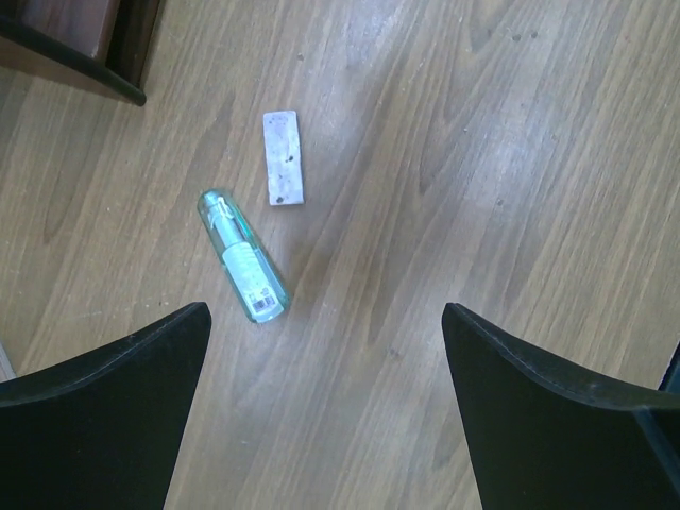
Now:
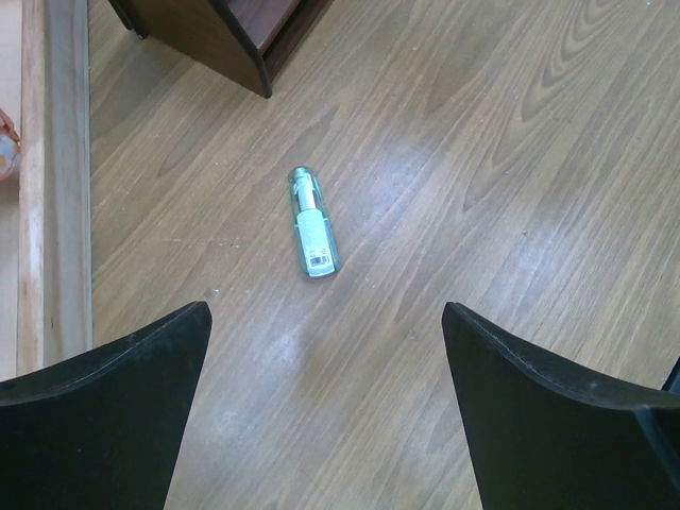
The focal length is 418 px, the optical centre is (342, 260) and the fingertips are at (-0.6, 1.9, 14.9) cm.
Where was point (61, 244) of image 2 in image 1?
out of view
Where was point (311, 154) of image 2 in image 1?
[219, 167]
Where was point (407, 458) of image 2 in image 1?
[414, 479]
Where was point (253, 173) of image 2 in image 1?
[156, 210]
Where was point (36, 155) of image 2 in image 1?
out of view
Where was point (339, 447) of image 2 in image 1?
[341, 486]
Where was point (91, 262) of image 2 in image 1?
[10, 363]
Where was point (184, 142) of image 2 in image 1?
[60, 192]
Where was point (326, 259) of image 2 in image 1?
[270, 300]
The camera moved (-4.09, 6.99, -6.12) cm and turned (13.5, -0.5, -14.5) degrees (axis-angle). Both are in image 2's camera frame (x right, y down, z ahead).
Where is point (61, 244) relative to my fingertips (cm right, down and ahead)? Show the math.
Same point in image 1: out of view, so can't triangulate
Depth: about 28.3 cm
Right of the camera: about -19.4 cm
Down from the camera: about -1.0 cm
Offset = (right, down, depth) - fingertips = (-19.4, -1.0, 28.3) - (-0.6, 1.9, 14.9) = (-18.8, -2.9, 13.4) cm
Between the fingers? no
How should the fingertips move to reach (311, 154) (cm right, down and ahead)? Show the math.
Same point in image 1: (219, 167)
Lens distortion: small
With the camera's turn undone = (219, 167) rotated by (-13.5, 0.5, 14.5) degrees = (241, 240)
Parallax in y = 240 - 154 = 86 px
Pixels from centre = 240 - 260 = -20 px
Depth = (focal length * move down - pixels from centre * move ahead) / parallax = (418 * 6.99 - (-20) * (-6.12)) / 86 = (2921.82 - 122.4) / 86 = 2799.42 / 86 = 32.6 cm
Right of the camera = (x - centre x) * depth / focal length = (311 - 342) * 32.6 / 418 = -2.4 cm
Down from the camera = (y - centre y) * depth / focal length = (154 - 260) * 32.6 / 418 = -8.3 cm
Offset = (right, down, depth) - fingertips = (-2.4, -8.3, 32.6) - (-0.6, 1.9, 14.9) = (-1.8, -10.2, 17.7) cm
Between the fingers? no
